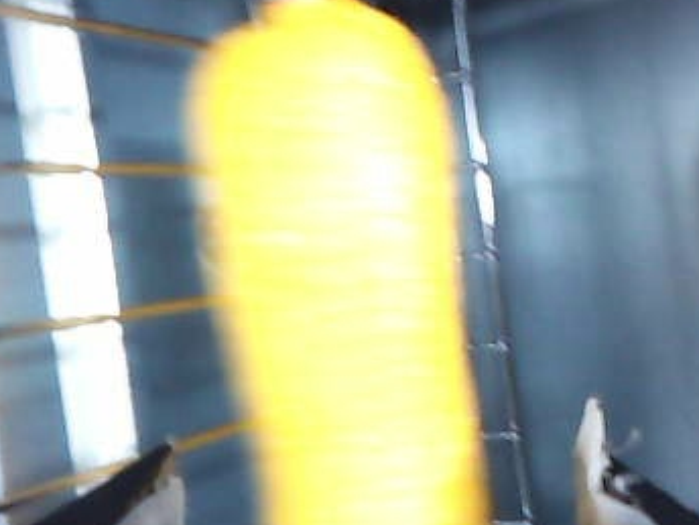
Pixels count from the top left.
What's the z-distance of the glossy yellow-orange corn cob at [340, 359] from the camera? Reply in plain English. Answer: About 14.1cm from the camera.
What depth would a depth sensor at the camera report for the spot at pixel [17, 230]? Reply in plain English. Answer: Roughly 21.3cm from the viewpoint.
The spot at pixel [27, 481] from the spot at pixel [356, 491], distance? Reply in plain English. Answer: It's about 10.0cm.
Give me the depth of the spot at pixel [27, 481]. Reply in plain English. Answer: Somewhere near 21.0cm.
